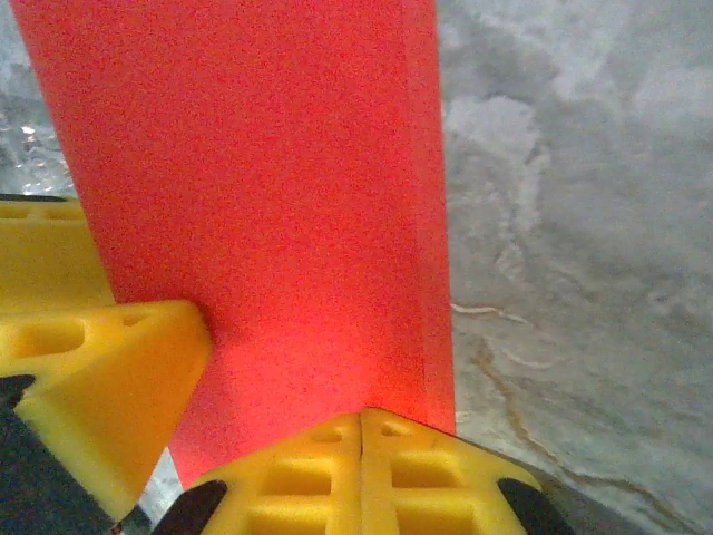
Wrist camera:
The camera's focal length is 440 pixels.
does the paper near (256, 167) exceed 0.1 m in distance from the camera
No

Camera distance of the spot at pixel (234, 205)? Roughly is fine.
I'd say 0.09 m.

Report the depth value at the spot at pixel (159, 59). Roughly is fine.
Around 0.08 m.

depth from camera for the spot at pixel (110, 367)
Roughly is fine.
About 0.08 m from the camera.

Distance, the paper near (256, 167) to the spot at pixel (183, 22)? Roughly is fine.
I get 0.03 m.

